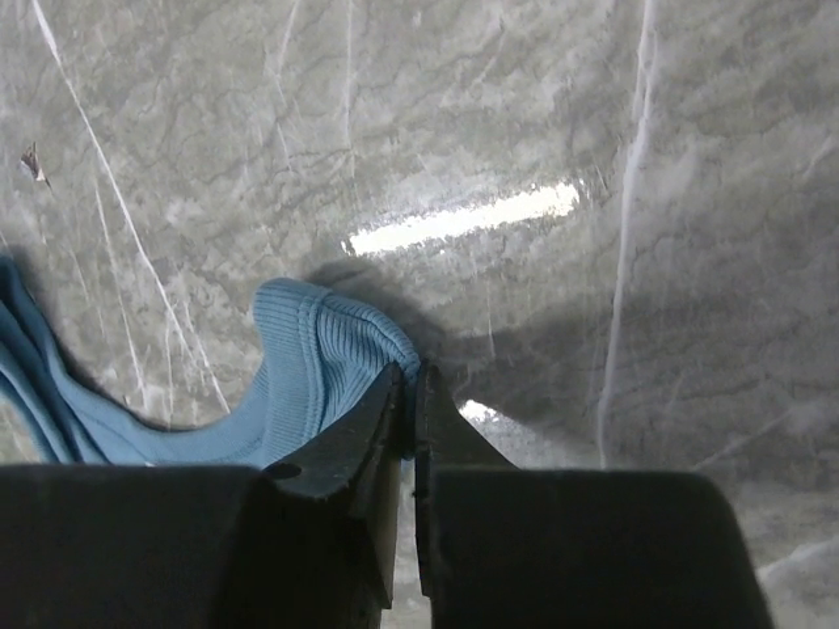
required lateral move for the strap at [315, 354] - left
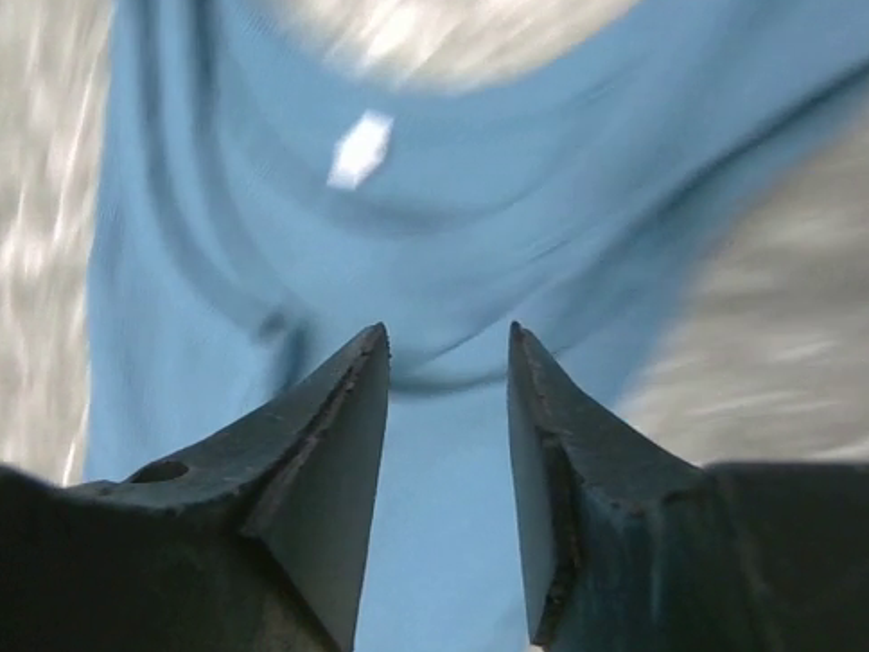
required lateral move for the small white tag - left
